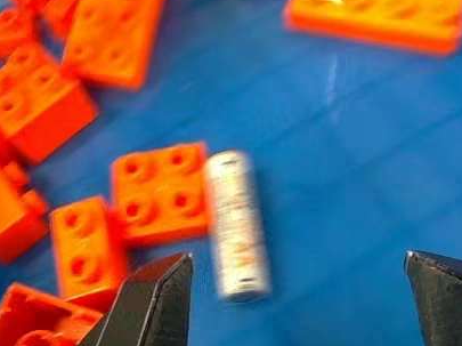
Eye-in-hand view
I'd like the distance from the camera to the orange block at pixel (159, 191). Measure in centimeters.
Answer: 15.2
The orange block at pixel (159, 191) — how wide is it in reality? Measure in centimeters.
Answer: 3.2
